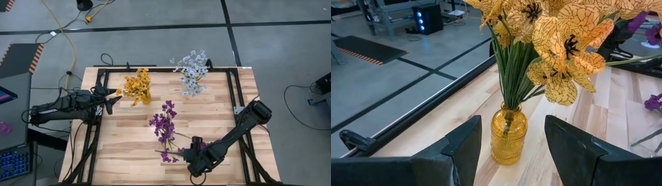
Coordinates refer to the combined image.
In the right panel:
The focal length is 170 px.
what depth is the yellow vase at 508,135 at
1) 37.9 cm 2) 26.8 cm
2) 26.8 cm
How wide must the gripper open to fit around the yellow vase at 508,135?
1) 2.8 cm 2) 11.2 cm 3) 5.6 cm 4) 22.2 cm
3) 5.6 cm
